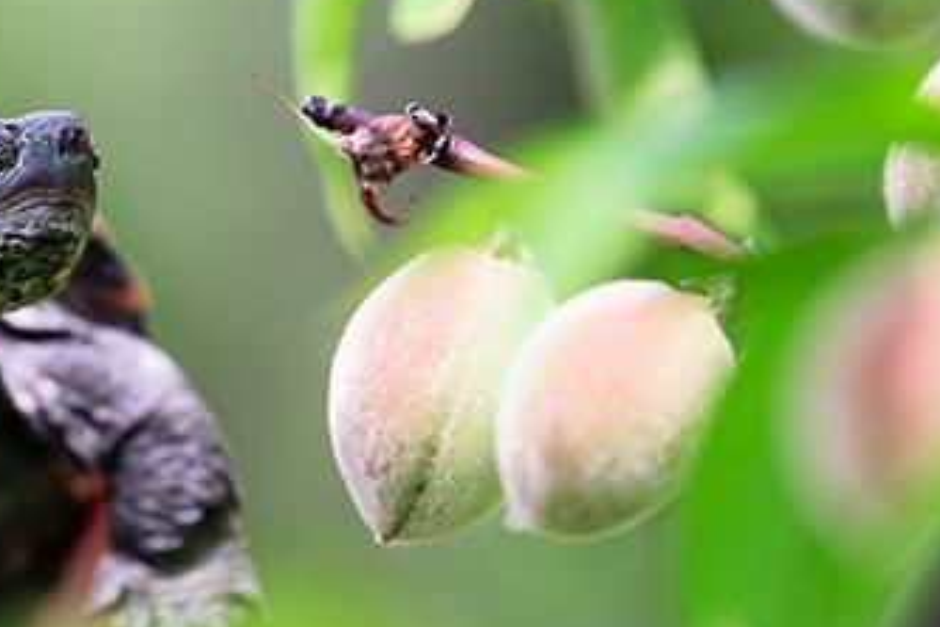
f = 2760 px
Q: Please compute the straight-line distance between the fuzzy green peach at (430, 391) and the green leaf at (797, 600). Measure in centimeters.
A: Roughly 6.4 cm.
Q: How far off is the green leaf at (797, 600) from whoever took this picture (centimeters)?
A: Roughly 29.0 cm.
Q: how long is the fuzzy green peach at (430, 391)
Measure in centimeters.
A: Roughly 3.7 cm.
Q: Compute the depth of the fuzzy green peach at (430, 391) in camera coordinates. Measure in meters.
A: Roughly 0.340 m.
